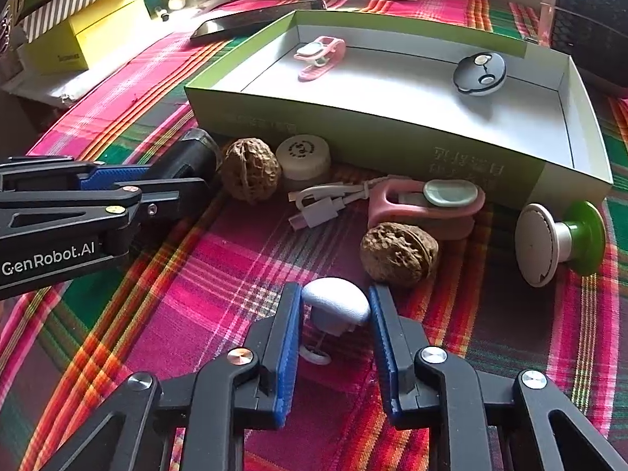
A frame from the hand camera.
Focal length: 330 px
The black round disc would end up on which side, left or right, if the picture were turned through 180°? left
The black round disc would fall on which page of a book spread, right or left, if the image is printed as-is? right
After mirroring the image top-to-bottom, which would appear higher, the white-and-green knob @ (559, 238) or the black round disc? the white-and-green knob
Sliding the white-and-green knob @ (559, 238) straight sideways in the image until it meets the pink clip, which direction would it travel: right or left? left
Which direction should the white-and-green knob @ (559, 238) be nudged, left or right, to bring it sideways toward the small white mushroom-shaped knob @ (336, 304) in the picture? left
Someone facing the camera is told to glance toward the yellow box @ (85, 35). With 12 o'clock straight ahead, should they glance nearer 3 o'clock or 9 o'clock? 3 o'clock
